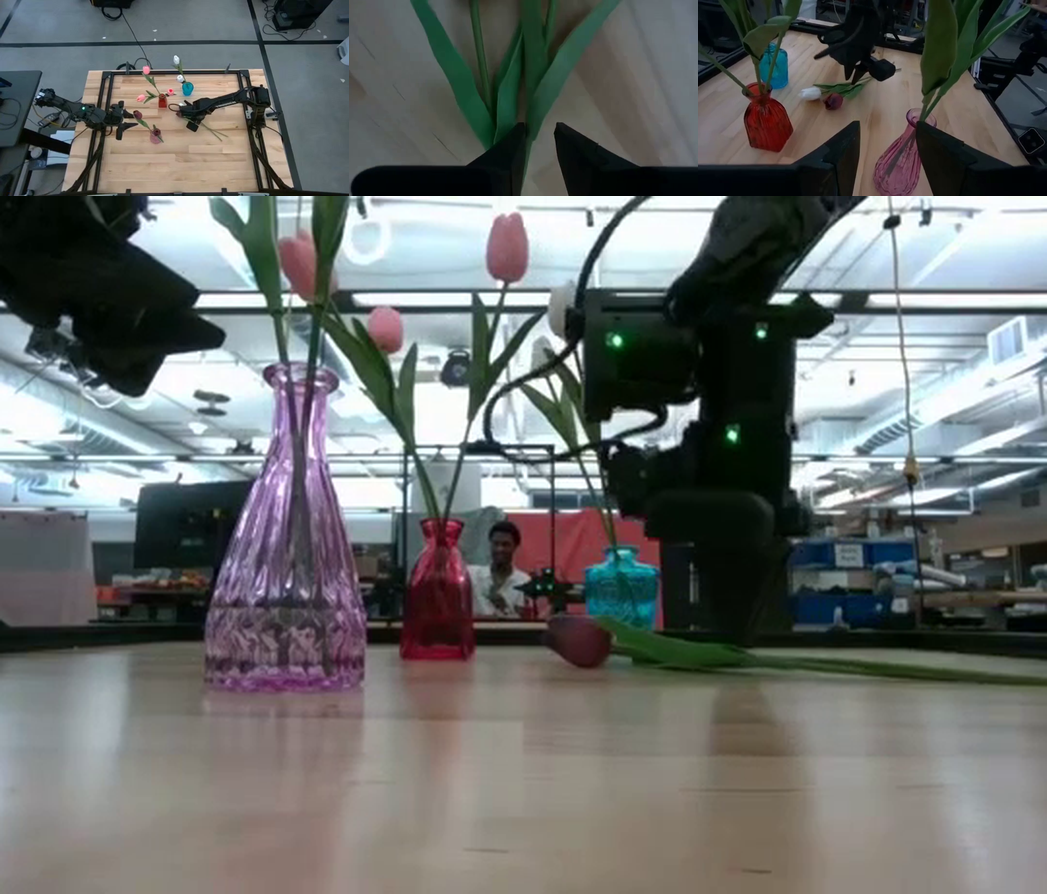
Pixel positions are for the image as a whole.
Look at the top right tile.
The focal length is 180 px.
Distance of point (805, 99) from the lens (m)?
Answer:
0.400m or so.
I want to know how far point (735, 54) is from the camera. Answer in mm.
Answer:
483mm from the camera.
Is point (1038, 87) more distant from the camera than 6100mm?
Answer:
No
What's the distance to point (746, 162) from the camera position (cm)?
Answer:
Somewhere near 27.6cm.
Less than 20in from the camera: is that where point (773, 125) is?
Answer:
Yes
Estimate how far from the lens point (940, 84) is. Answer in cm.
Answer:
Depth: 12.5cm.
